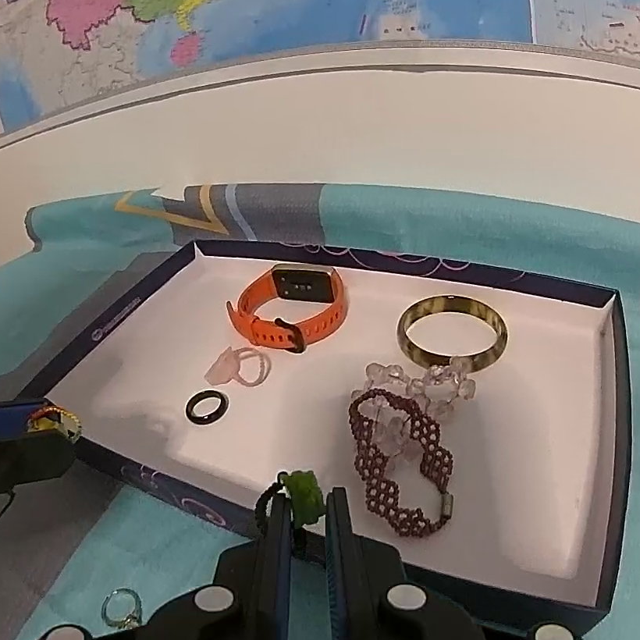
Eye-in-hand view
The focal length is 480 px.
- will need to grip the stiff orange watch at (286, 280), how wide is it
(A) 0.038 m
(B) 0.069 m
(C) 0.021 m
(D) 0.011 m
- B
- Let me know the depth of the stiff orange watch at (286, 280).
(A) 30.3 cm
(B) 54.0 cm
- A
